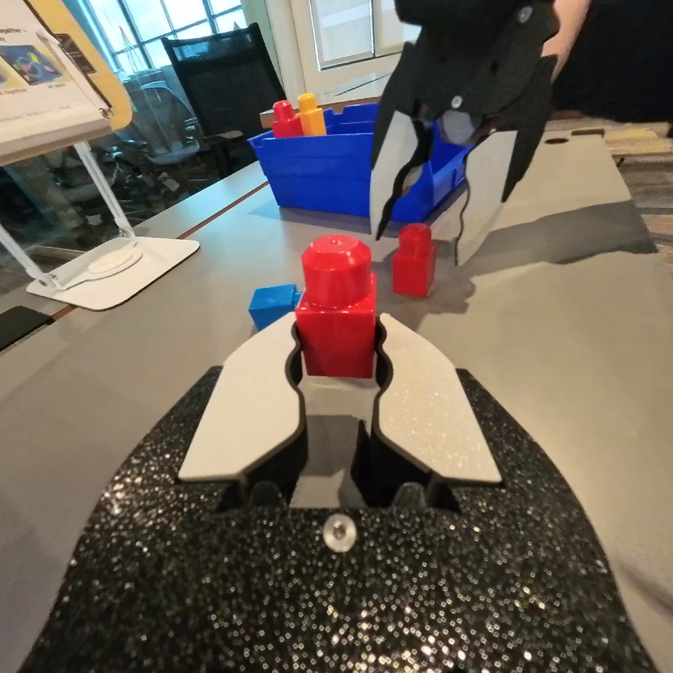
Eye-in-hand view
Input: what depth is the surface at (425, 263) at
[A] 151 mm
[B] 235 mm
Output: B
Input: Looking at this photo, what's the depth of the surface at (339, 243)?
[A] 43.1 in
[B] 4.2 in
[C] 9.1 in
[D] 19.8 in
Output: B
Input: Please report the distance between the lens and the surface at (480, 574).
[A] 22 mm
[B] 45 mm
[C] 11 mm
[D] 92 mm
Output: B
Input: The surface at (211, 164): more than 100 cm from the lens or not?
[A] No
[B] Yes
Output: B
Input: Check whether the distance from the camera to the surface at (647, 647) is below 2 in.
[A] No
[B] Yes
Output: A
